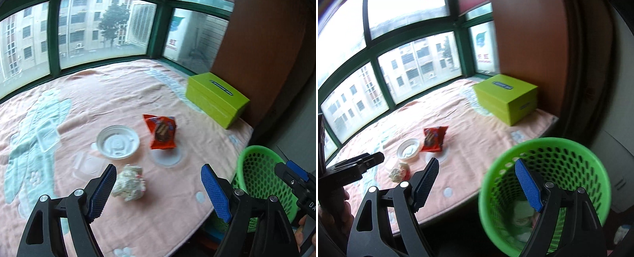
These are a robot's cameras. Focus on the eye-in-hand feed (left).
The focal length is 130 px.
Can you tell how far the spot at (56, 99) is from the camera? (Unit: centimeters) Just the number.
36.1
Camera-wise, the spot at (242, 158) or the spot at (196, 88), which is closer?
spot at (242, 158)
Depth to the blanket at (93, 104), please. (Unit: centimeters) Just the number.
37.5
